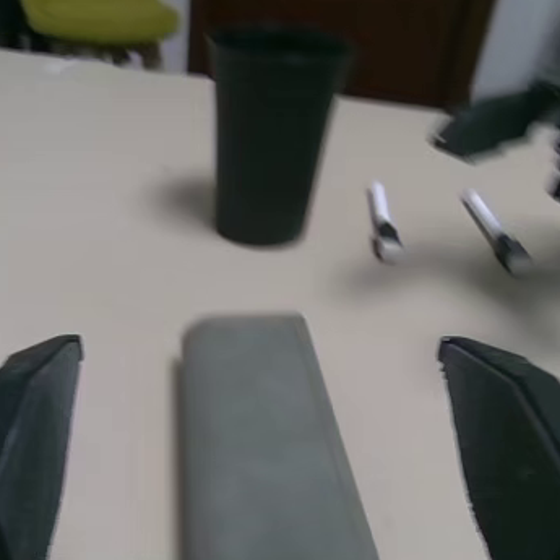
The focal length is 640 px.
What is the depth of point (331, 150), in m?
0.557
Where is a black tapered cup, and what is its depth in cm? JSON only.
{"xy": [278, 75], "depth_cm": 32.7}
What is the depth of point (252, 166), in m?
0.366
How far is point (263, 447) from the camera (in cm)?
22.2
